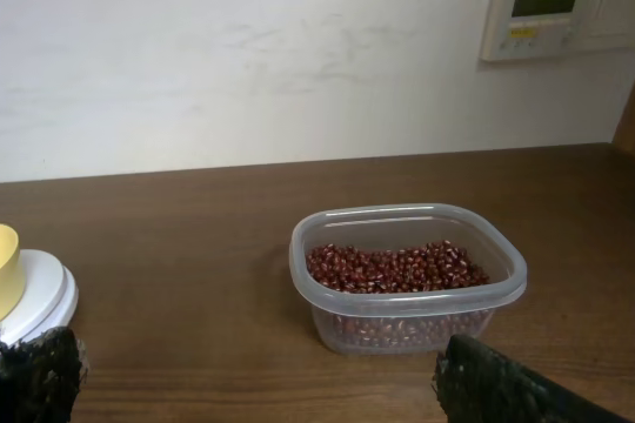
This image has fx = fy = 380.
Estimate the straight-line distance from the gripper tips to the white scale near (x=44, y=310). A rough figure will do. Reply in plain English. From the fingertips, the distance to the white scale near (x=44, y=310) comes to 11 inches.
